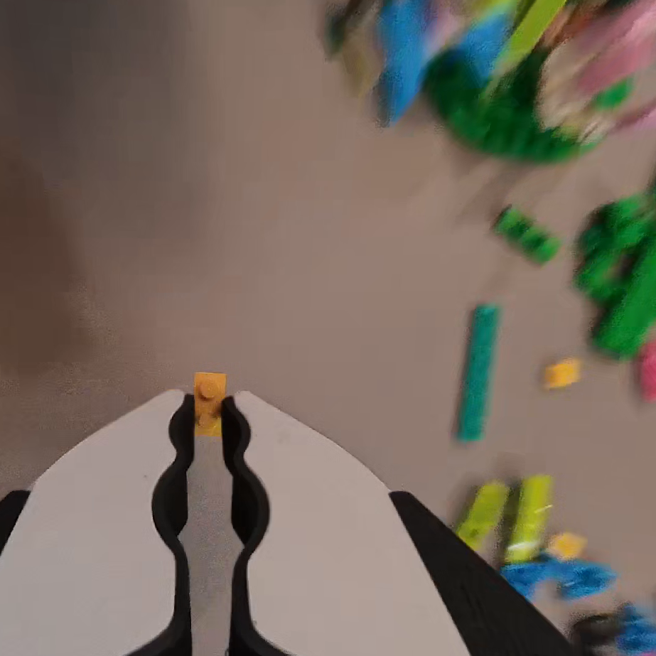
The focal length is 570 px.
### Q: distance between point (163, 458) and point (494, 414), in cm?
15.5

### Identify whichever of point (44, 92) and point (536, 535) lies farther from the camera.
point (536, 535)

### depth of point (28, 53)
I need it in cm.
17.4

